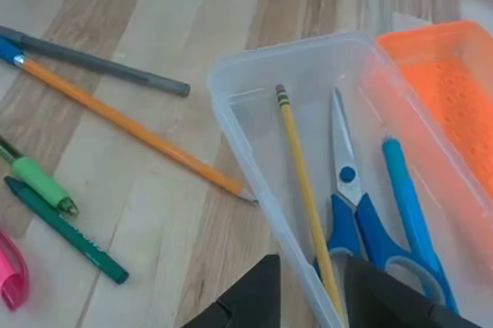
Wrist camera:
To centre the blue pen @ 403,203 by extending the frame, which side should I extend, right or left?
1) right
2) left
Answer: 1)
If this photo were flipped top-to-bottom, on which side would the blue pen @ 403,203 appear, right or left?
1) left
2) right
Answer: 2)
